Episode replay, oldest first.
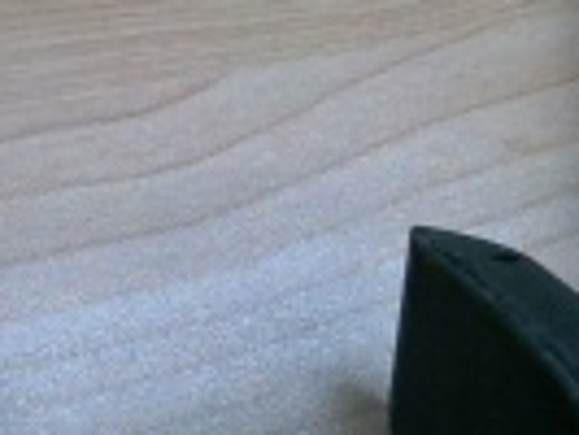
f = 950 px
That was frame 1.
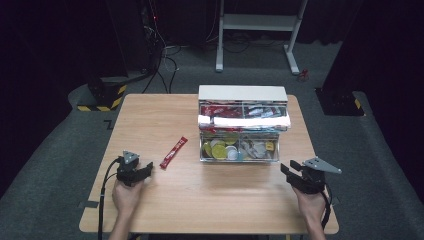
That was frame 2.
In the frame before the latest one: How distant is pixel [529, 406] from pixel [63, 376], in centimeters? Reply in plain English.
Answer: The real-world distance between pixel [63, 376] and pixel [529, 406] is approximately 5.4 centimetres.
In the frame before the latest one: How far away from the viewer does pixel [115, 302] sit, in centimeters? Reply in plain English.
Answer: Along the camera's viewing axis, pixel [115, 302] is 11.4 centimetres out.
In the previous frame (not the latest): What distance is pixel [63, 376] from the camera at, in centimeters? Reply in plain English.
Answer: The z-distance from the camera to pixel [63, 376] is 10.7 centimetres.
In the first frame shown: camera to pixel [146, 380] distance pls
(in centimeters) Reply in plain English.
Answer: Pixel [146, 380] appears at a camera distance of 11.0 centimetres.
